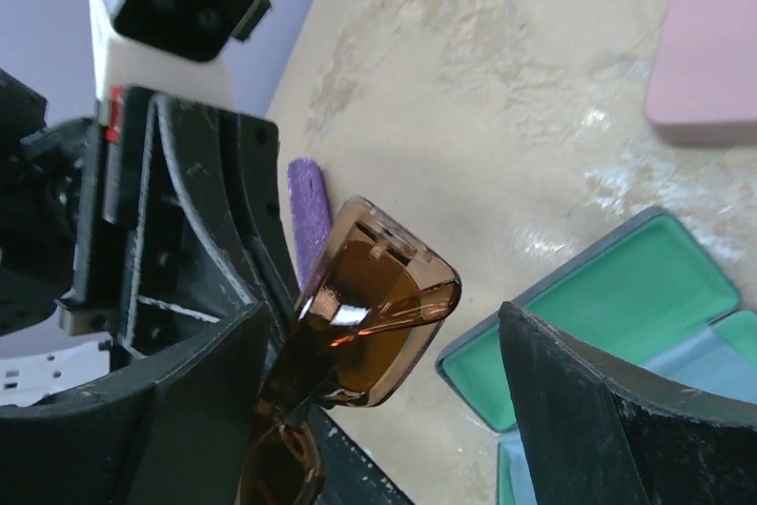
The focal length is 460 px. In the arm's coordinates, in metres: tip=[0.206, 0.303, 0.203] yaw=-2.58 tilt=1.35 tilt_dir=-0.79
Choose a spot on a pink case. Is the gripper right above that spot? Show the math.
Pink case: at (736, 52)
Going straight down, the gripper lands at: (596, 402)
Error right in the image ≈ 0.121 m
Error up in the image ≈ 0.160 m
Image right, in the arm's axes = (cos(yaw), sin(yaw)) = (cos(-2.58), sin(-2.58)) = (-0.846, -0.533)
Image up, in the arm's axes = (-sin(yaw), cos(yaw)) = (0.533, -0.846)
Move = error right × image right + error up × image up = 0.121 × (-0.846, -0.533) + 0.160 × (0.533, -0.846) = (-0.017, -0.200) m
New position = tip + move = (0.206, 0.303) + (-0.017, -0.200) = (0.189, 0.103) m
Distance to move = √((-0.017)² + (-0.200)²) = 0.201 m
Lined up (within 0.02 m)? 0.201 ≥ 0.02, so no
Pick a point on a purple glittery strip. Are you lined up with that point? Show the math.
Purple glittery strip: at (311, 216)
Going straight down, the gripper lands at: (596, 402)
Error right in the image ≈ -0.229 m
Error up in the image ≈ 0.200 m
Image right, in the arm's axes = (cos(yaw), sin(yaw)) = (cos(-2.58), sin(-2.58)) = (-0.846, -0.533)
Image up, in the arm's axes = (-sin(yaw), cos(yaw)) = (0.533, -0.846)
Move = error right × image right + error up × image up = -0.229 × (-0.846, -0.533) + 0.200 × (0.533, -0.846) = (0.300, -0.047) m
New position = tip + move = (0.206, 0.303) + (0.300, -0.047) = (0.506, 0.256) m
Distance to move = √(0.300² + (-0.047)²) = 0.304 m
Lined up (within 0.02 m)? 0.304 ≥ 0.02, so no
